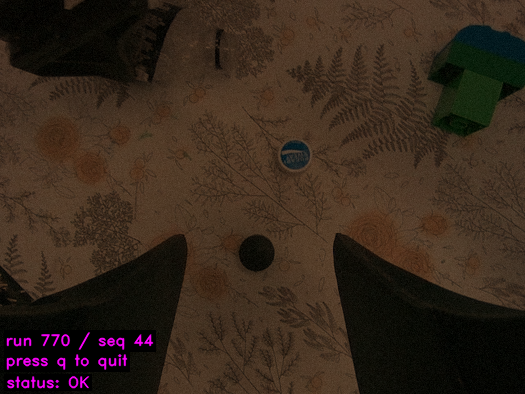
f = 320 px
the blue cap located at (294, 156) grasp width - 28 mm.
